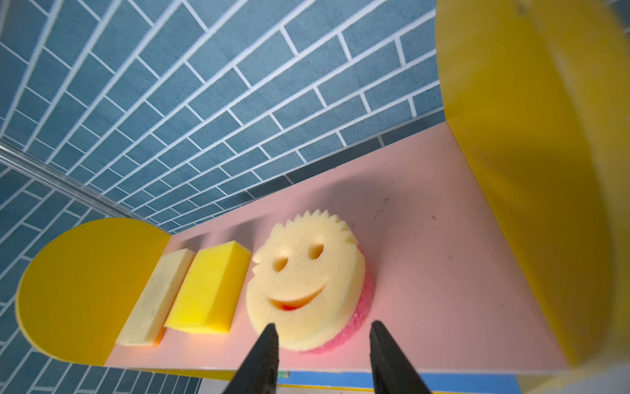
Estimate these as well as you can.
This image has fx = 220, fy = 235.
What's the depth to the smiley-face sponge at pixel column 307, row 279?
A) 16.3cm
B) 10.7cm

A

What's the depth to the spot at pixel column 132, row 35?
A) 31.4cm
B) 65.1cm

A

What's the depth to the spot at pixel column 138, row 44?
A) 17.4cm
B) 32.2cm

B

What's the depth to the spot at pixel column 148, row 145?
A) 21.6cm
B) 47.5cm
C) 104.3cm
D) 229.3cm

B

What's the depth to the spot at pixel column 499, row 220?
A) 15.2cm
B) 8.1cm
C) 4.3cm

A

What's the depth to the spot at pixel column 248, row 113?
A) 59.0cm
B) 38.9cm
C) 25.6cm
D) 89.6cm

B

